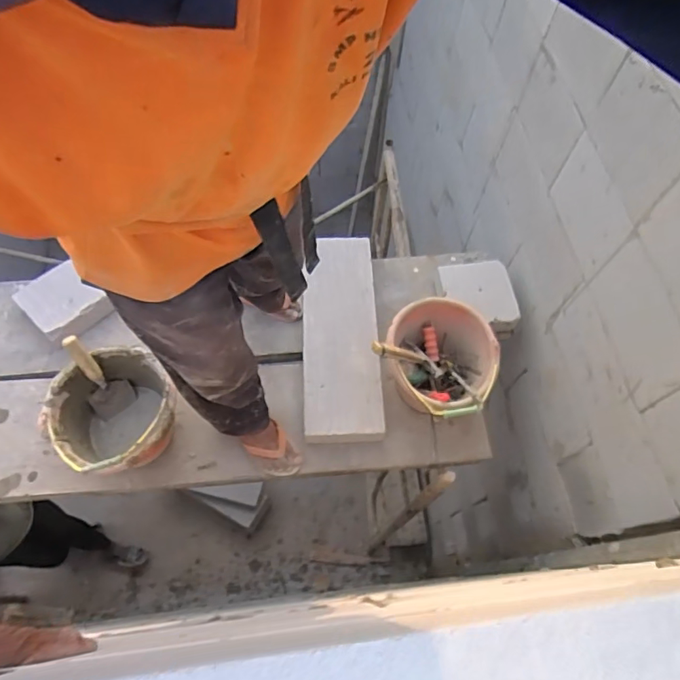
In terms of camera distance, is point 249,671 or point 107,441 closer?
point 249,671

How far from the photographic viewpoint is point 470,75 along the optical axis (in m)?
1.832

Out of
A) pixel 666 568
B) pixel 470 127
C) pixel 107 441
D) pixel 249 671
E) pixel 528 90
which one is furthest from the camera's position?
pixel 470 127

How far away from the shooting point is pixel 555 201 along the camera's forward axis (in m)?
1.312

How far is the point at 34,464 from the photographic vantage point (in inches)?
49.88

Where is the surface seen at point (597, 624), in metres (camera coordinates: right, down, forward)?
(0.157, 0.174, 0.302)

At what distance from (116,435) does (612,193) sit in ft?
4.255

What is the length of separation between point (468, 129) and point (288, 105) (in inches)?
71.29

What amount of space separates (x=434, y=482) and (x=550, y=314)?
57.1cm

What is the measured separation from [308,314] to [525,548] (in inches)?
42.68

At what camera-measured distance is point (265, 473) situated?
125.5 cm

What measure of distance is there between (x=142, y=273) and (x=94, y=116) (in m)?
0.345

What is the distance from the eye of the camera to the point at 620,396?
110.9cm

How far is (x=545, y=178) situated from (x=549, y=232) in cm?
14.8

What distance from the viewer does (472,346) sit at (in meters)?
1.291

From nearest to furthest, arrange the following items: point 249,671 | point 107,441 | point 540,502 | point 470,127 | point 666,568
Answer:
point 249,671 < point 666,568 < point 107,441 < point 540,502 < point 470,127

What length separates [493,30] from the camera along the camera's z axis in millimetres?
1617

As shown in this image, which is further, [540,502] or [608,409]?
[540,502]

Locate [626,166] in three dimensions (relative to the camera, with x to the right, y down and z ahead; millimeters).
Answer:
(593, -359, 1024)

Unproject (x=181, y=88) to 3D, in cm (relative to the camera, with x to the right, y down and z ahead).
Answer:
(-7.1, -11.3, 22.2)

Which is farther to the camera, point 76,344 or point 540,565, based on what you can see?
point 540,565

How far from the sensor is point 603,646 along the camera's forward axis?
0.974 feet

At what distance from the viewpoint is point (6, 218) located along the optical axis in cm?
24.5
